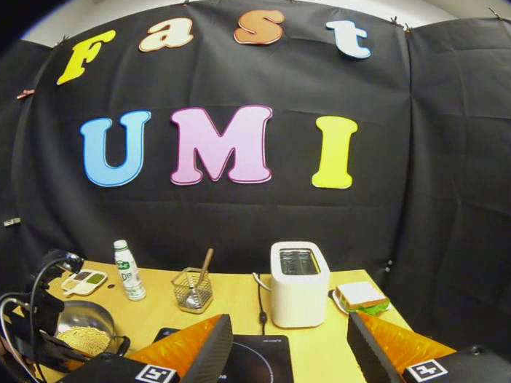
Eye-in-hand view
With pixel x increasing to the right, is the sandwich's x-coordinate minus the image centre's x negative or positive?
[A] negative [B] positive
B
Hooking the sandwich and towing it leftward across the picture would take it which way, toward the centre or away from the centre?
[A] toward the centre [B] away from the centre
A
